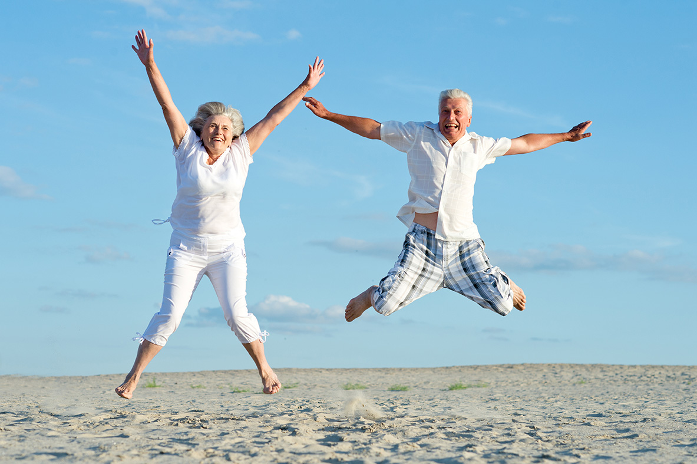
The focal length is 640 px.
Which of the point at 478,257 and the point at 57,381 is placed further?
the point at 57,381

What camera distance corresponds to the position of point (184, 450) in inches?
214

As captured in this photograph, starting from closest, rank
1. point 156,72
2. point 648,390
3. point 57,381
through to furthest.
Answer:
point 156,72
point 648,390
point 57,381

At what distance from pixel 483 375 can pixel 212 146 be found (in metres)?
19.0

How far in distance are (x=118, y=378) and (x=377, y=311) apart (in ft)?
60.4

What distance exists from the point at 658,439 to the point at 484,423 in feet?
6.16

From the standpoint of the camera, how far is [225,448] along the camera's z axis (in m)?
5.54

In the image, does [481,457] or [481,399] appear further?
[481,399]

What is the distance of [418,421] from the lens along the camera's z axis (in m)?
7.37

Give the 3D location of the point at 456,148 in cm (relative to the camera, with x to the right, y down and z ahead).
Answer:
(117, -90, 685)

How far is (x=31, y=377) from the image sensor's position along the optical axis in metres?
23.3

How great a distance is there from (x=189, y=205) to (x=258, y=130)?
3.36 feet

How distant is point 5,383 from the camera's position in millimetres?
20438

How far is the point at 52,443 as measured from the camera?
580cm

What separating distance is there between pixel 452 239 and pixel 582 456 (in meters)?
2.45

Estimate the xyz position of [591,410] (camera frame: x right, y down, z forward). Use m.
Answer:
(4.02, 2.96, 10.55)

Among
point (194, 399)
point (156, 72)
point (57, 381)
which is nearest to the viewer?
point (156, 72)

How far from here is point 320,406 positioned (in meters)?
9.53

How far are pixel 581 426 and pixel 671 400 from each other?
5.94m

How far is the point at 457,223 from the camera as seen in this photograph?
268 inches

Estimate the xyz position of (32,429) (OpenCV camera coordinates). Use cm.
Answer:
(-324, 202, 652)

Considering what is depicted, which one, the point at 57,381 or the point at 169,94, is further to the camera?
the point at 57,381

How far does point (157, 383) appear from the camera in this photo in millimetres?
19828
